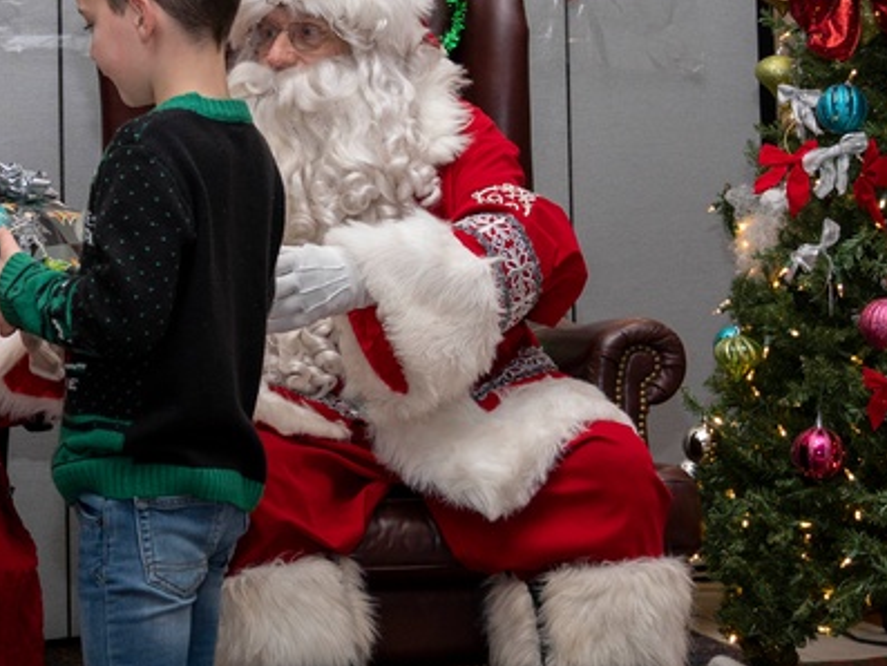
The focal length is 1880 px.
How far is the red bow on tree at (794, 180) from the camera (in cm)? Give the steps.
Edges: (765, 143), (793, 215)
Actual size ≈ 14.6 cm
Apparent size = √((793 - 765)² + (215 - 143)²) = 77 px
Distance = focal length · actual size / apparent size = 1880 · 14.6 / 77 = 356.5 cm
